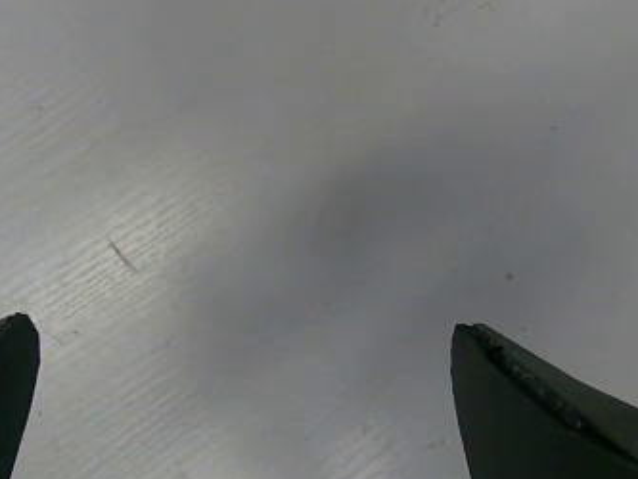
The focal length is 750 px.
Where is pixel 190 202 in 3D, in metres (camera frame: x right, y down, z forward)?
(-0.053, -0.015, 0.307)

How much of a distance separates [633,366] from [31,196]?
0.856 ft

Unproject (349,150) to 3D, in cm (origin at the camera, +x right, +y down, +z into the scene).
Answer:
(1.2, -3.7, 31.2)

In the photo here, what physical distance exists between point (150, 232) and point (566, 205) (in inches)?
6.81

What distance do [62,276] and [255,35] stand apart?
12.7 centimetres

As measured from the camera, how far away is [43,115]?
0.302 m

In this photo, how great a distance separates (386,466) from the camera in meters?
0.315

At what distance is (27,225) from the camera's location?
0.302m

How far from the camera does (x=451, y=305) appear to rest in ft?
1.036

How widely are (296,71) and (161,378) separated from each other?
138 mm

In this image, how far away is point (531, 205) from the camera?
1.043 feet

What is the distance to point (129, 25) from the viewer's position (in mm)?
304

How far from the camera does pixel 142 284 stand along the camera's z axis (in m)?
0.306

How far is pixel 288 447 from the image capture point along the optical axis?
1.023 ft
